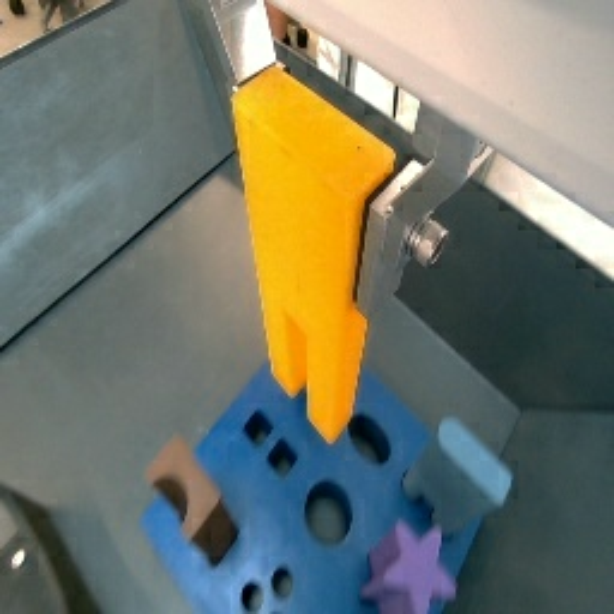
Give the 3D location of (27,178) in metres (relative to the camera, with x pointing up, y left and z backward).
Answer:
(0.120, 0.340, -0.462)

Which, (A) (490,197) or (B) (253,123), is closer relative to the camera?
(B) (253,123)

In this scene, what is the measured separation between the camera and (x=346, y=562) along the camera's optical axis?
0.319 meters

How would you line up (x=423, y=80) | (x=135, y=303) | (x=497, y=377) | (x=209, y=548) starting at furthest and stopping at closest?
(x=135, y=303) > (x=497, y=377) > (x=209, y=548) > (x=423, y=80)

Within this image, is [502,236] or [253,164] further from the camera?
[502,236]

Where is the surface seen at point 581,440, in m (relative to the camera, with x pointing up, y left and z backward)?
(-0.096, -0.271, -0.357)

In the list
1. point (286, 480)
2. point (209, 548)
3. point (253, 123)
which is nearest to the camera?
point (253, 123)

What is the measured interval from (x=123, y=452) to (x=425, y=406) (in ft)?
1.120

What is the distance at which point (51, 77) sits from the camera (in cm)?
47.5

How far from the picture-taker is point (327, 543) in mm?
367

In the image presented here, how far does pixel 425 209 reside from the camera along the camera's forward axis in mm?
105

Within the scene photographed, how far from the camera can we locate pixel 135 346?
460mm

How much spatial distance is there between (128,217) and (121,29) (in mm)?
195

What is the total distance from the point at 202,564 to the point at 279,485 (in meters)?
0.081

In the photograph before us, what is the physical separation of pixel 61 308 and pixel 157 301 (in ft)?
0.405

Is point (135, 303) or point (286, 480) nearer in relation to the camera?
point (286, 480)

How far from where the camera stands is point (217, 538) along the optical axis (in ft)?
0.913

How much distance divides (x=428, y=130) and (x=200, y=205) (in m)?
0.506

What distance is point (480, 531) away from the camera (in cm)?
36.6

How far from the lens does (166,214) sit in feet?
1.811

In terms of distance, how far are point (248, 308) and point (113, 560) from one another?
25.0cm

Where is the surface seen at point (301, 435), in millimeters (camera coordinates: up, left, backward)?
(-94, -1, -365)

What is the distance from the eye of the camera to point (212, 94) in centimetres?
59.1
